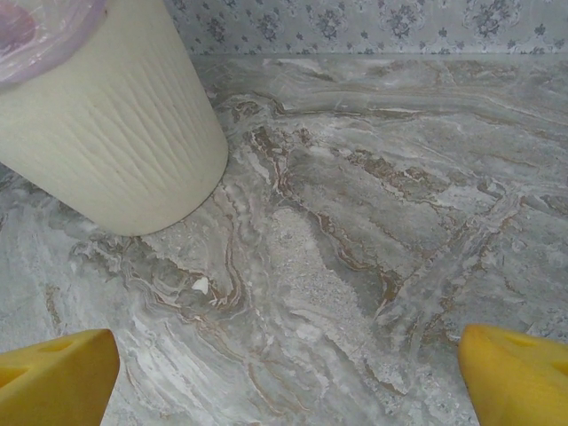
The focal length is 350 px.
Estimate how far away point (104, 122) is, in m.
0.315
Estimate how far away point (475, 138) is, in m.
0.390
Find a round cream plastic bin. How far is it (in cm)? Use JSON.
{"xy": [115, 132], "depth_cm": 32.9}
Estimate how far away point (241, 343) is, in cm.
33.2
